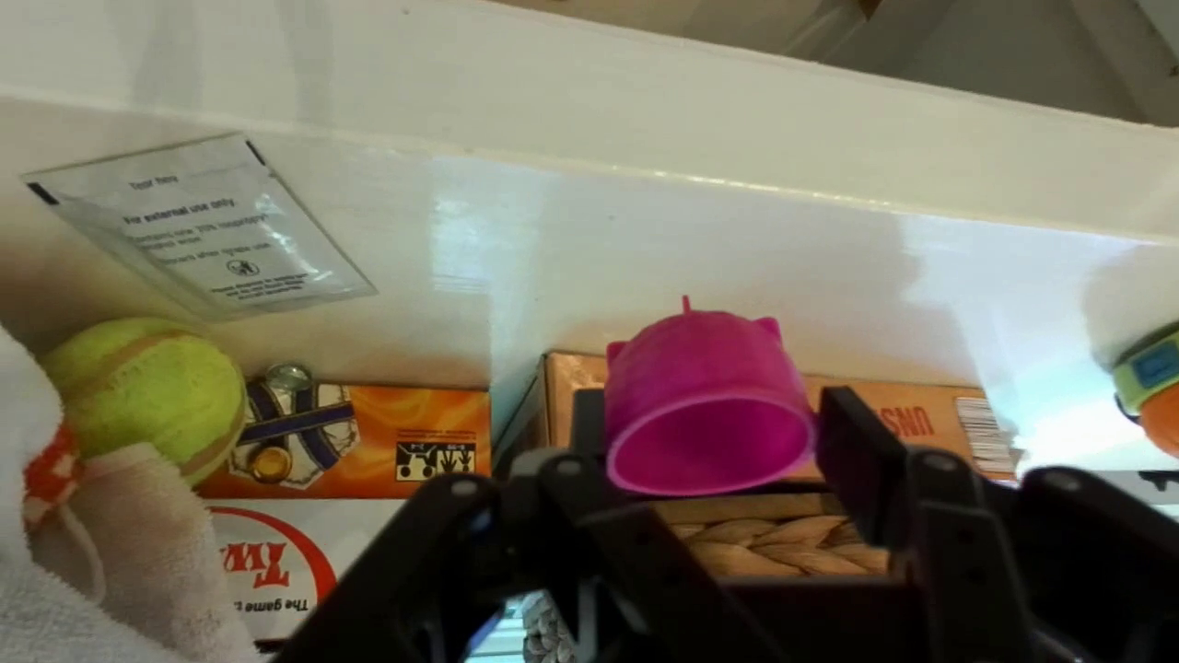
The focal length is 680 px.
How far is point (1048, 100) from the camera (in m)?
0.503
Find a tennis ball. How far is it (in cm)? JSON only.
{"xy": [148, 391], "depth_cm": 21.6}
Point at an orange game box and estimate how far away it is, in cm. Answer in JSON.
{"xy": [367, 442], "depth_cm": 28.8}
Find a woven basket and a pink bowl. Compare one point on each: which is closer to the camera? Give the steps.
Woven basket: at (782, 542), depth ≈ 27.9 cm
Pink bowl: at (705, 355), depth ≈ 15.6 cm
Comparison: 15.6 < 27.9
Closer to the camera: pink bowl
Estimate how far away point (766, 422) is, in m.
0.181
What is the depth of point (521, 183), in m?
0.197
